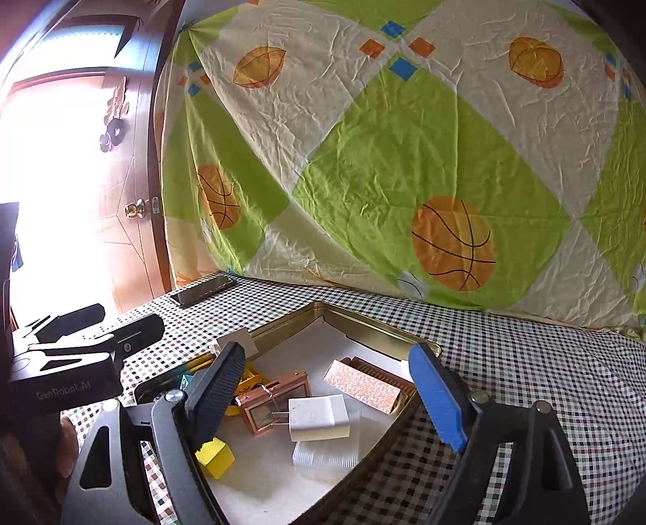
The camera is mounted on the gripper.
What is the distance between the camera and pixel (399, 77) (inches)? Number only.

12

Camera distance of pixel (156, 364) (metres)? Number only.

0.28

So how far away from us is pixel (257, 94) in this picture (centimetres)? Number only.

40

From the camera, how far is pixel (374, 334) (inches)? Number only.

13

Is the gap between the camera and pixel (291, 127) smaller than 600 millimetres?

yes

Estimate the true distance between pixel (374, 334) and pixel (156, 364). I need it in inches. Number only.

12

